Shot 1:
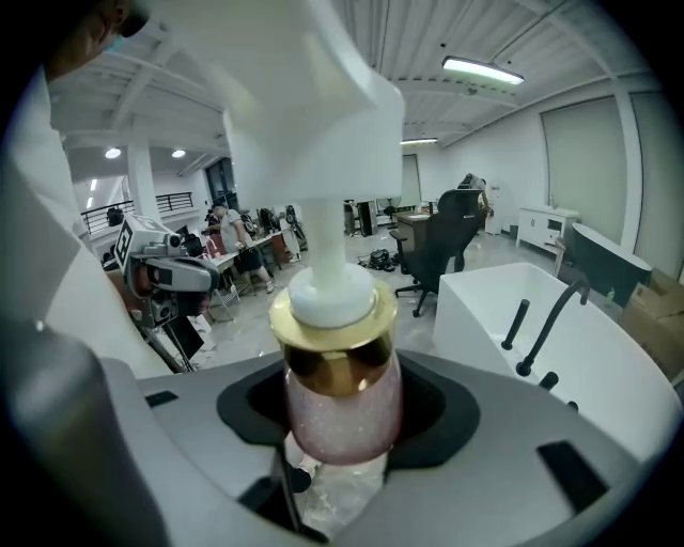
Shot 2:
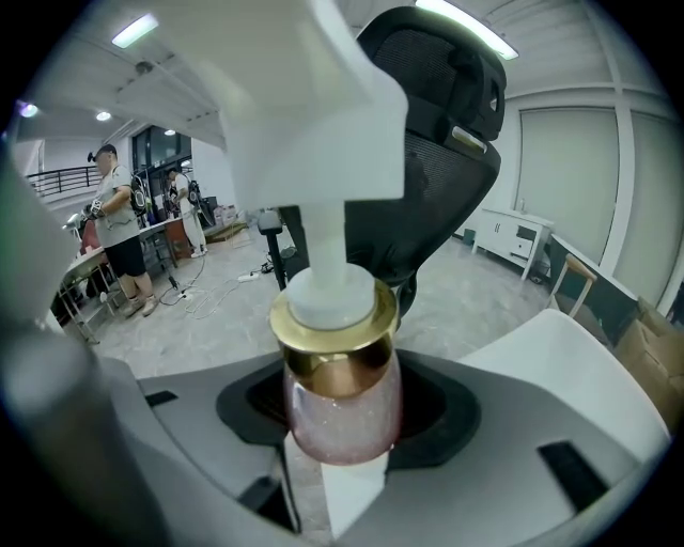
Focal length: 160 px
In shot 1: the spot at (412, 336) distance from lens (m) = 1.22
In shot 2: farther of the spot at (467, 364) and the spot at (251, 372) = spot at (467, 364)
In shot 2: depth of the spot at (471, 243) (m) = 2.44
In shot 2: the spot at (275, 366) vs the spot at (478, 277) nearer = spot at (275, 366)
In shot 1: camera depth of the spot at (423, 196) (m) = 5.04
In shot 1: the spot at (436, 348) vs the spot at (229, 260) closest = spot at (436, 348)
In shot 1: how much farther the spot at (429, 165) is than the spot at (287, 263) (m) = 0.88
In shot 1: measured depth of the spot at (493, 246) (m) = 2.39
